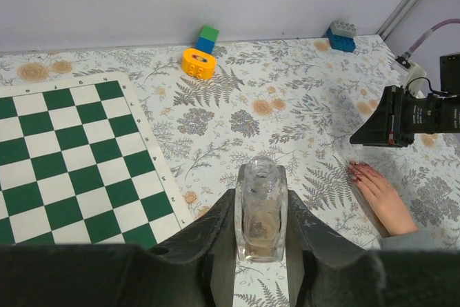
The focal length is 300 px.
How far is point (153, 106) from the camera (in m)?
0.51
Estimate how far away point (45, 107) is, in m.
0.45
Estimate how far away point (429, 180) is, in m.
0.66
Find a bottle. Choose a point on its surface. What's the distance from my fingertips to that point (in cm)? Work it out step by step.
Where the fingertips would meet: at (261, 196), depth ≈ 14.9 cm
Bottle: at (261, 187), depth ≈ 11.3 cm
Ahead = object depth − fingertip depth = 11.3 − 14.9 = -3.6 cm
Right of the fingertips ≈ 0.0 cm
Down from the fingertips ≈ -0.8 cm
Straight-line distance = √(ahead² + right² + down²) = √((-3.6)² + 0.0² + (-0.8)²) = 3.7 cm
